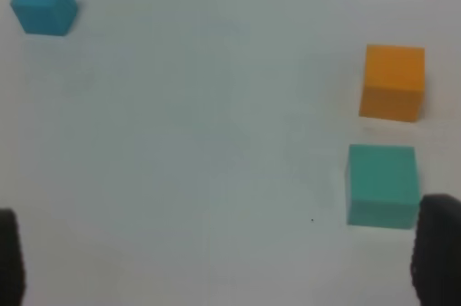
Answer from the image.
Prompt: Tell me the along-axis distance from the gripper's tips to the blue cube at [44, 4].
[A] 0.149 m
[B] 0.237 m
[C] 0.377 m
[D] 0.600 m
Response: C

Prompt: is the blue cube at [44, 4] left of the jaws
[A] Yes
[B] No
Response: A

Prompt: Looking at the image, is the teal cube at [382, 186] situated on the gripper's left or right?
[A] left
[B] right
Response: B

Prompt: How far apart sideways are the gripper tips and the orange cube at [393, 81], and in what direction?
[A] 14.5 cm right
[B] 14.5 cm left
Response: A

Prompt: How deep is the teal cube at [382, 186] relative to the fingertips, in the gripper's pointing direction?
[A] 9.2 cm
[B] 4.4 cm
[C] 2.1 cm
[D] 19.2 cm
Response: D

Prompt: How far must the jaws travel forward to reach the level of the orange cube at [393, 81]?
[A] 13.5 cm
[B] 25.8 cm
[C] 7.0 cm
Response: B

